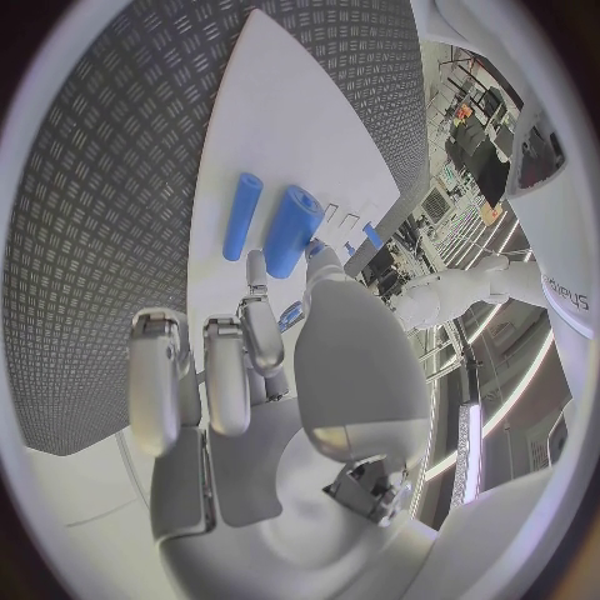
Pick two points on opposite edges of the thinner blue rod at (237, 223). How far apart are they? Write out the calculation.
Physical size: about 5.0 cm
Endpoints: (226, 259), (253, 175)
Apparent size = sqrt((253 - 226)^2 + (259 - 175)^2) = 88 px
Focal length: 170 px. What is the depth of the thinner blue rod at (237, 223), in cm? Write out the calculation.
Distance from the camera = focal length * physical size / apparent size = 170 * 5.0 / 88 = 9.7 cm
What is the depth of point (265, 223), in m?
0.132
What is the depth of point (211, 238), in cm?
10.9
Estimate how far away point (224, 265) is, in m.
0.139
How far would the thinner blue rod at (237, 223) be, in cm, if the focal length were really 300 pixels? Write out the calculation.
Distance from the camera = focal length * physical size / apparent size = 300 * 5.0 / 88 = 17.0 cm
